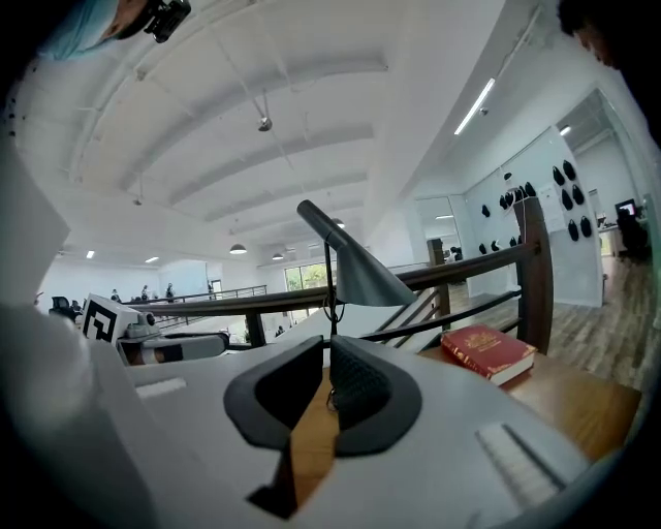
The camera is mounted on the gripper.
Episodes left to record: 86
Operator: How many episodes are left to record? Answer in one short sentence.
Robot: There are 86 episodes left to record.
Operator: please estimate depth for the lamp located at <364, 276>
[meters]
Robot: 0.27 m.
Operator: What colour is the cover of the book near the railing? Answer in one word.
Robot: Red
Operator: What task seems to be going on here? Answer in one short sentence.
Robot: The gripper seems to be reaching for or handling a desk lamp.
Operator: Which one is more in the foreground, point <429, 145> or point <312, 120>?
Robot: Point <429, 145>.
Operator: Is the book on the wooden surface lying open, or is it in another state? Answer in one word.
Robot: Closed
